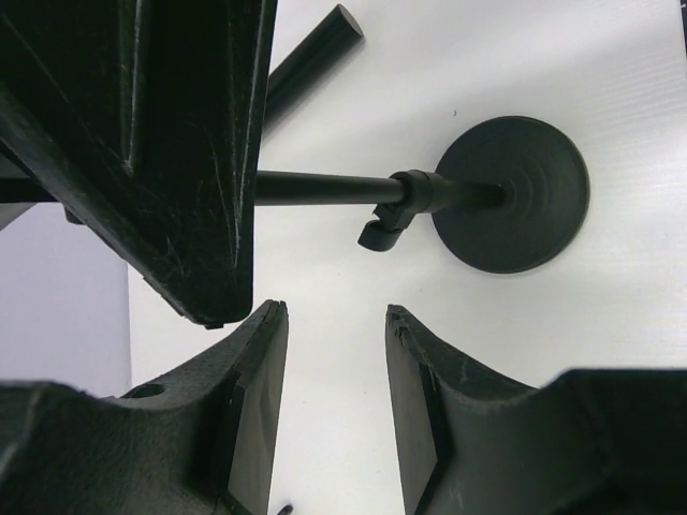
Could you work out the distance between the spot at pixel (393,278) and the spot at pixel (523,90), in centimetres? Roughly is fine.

They're about 18 cm apart.

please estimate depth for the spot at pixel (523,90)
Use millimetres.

Somewhere near 315 mm.

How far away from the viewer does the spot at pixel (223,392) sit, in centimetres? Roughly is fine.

It's about 7 cm away.

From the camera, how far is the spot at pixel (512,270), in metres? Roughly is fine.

The spot at pixel (512,270) sits about 0.31 m away.

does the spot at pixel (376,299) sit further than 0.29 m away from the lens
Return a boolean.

True

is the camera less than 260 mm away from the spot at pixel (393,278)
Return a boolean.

False

